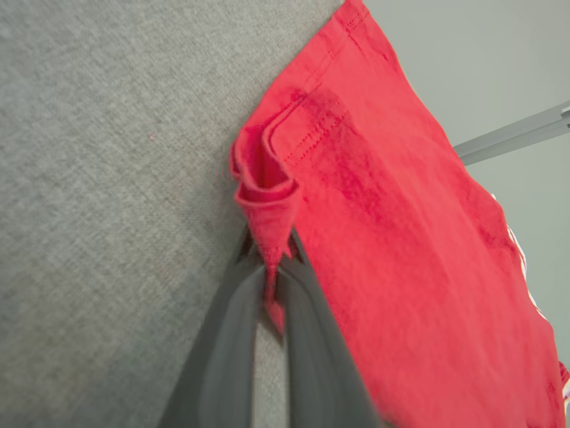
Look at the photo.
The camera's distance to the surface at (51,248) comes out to 6.4 cm.
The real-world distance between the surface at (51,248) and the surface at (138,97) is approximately 5.0 cm.
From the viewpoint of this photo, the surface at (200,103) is 9.9 cm away.
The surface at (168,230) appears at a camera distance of 8.2 cm.
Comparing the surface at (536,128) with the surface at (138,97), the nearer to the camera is the surface at (138,97).
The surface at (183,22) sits 10.3 cm from the camera.
